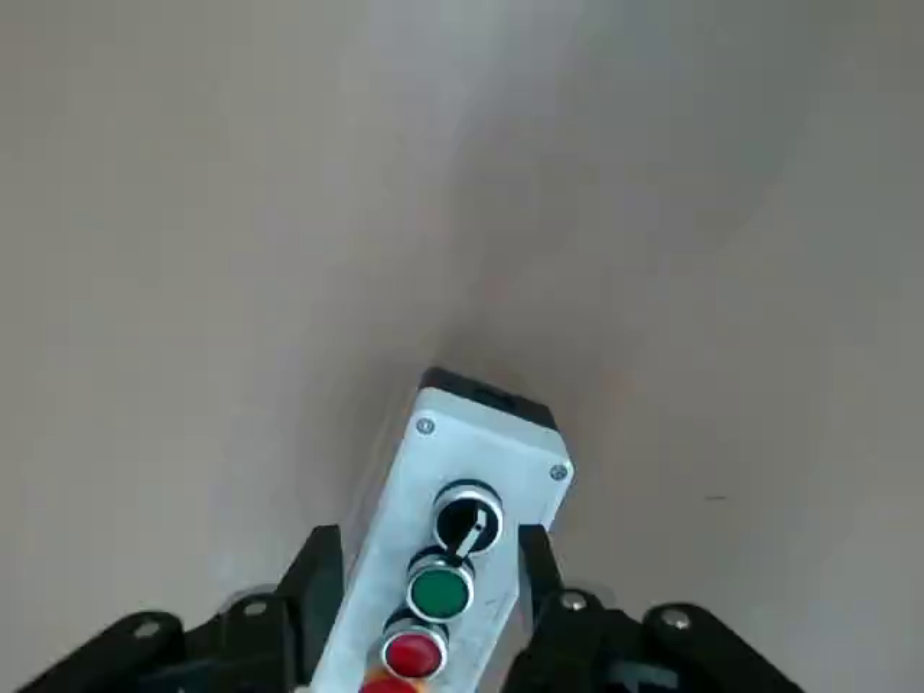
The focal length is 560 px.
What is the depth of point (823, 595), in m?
0.302
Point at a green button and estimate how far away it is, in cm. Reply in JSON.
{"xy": [438, 591], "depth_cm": 21.1}
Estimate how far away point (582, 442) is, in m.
0.284
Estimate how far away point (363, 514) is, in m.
0.296
